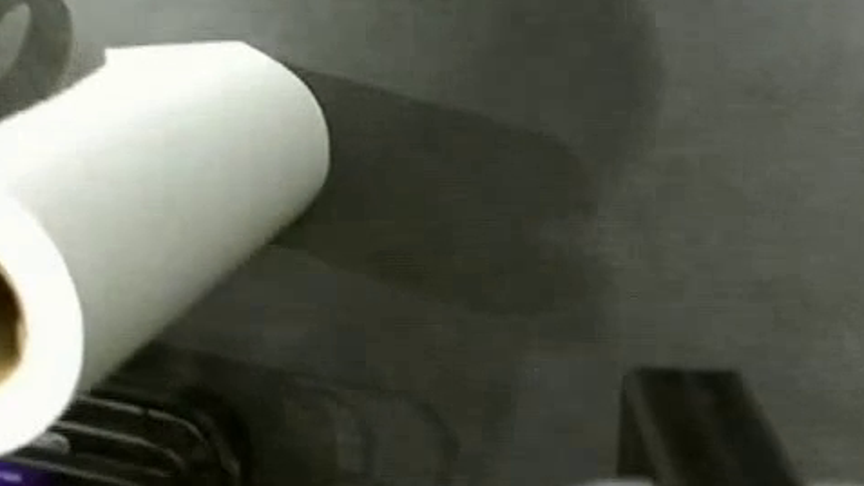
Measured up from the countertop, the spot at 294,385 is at 0.0 cm.
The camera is 46.1 cm above the countertop.
